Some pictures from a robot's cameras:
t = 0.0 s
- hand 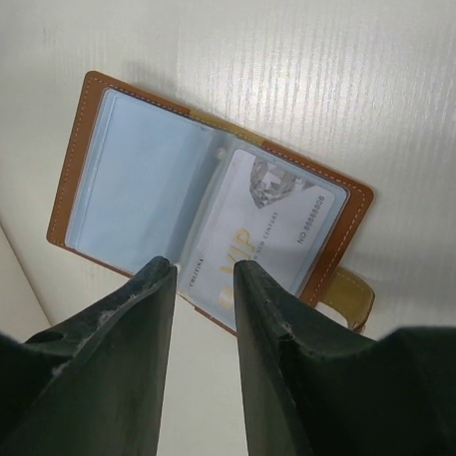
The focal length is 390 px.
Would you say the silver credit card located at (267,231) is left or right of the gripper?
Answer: Should be right.
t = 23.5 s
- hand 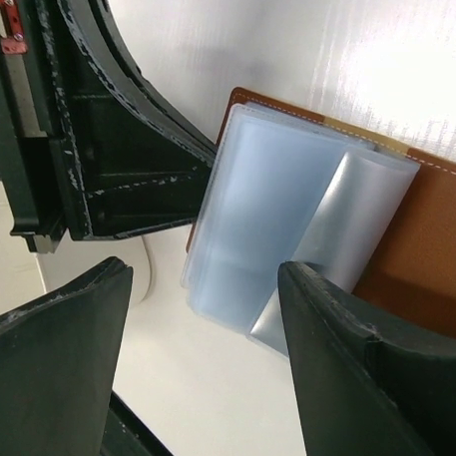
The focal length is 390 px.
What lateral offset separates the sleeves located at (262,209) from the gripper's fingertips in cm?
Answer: For the sleeves located at (262,209): 2.4 centimetres to the right.
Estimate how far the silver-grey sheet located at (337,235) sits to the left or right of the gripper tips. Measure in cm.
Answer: Looks like 5.0 centimetres to the right.
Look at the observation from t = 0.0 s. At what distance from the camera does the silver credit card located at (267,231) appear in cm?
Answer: The depth is 19.6 centimetres.
